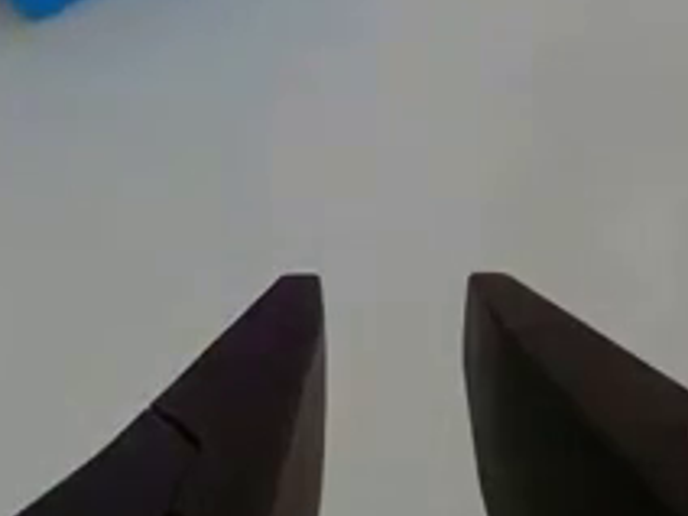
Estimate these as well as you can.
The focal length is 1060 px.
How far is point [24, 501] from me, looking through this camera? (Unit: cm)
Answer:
21.8cm
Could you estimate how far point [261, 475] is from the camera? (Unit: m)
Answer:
0.068m
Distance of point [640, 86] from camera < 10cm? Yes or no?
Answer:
no
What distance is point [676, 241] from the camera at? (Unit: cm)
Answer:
25.3cm
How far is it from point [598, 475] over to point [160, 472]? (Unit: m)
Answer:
0.030m
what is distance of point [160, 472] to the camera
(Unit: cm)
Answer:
6.8cm
